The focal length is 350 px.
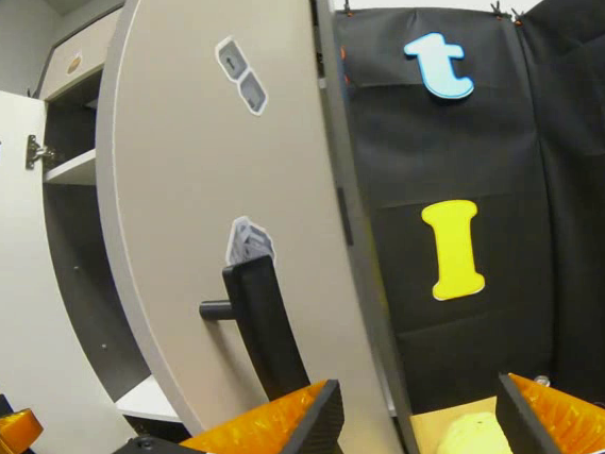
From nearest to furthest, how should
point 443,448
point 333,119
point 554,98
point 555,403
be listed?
point 555,403 < point 333,119 < point 443,448 < point 554,98

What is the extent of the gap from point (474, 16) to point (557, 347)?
4.710ft

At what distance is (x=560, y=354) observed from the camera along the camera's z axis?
34.36 inches

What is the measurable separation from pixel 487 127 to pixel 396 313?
0.728m

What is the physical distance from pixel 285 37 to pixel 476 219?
870 millimetres

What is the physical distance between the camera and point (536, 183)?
2.965 ft

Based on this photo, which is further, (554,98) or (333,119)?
(554,98)

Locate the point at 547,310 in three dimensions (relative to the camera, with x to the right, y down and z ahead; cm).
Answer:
(81.2, 33.6, 91.4)

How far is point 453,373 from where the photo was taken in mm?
962

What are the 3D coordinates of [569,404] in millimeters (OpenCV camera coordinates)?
(85, 71, 75)

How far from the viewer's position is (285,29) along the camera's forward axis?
0.289 m

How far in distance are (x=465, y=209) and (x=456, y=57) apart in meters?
0.587

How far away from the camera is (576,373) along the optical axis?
2.591 ft

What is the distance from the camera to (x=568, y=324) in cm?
84.3

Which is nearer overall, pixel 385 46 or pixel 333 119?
pixel 333 119

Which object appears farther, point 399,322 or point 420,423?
point 399,322

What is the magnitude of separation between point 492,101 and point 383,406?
1.045 meters

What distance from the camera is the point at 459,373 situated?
95.9 cm

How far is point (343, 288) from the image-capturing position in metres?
0.321

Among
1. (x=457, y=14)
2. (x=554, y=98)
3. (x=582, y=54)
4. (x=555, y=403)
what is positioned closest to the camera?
(x=555, y=403)

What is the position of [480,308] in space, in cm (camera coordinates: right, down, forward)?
(54.7, 30.0, 94.5)

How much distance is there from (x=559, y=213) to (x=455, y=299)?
0.469 m

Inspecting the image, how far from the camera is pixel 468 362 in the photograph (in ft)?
3.132
